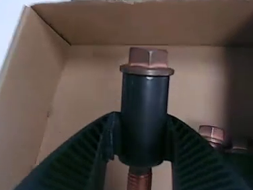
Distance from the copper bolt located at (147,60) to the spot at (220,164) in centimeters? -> 5.0 cm
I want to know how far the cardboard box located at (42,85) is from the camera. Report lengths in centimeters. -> 22.1 cm
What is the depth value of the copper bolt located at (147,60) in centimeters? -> 12.3 cm
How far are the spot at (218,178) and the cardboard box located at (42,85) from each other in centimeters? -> 15.9 cm
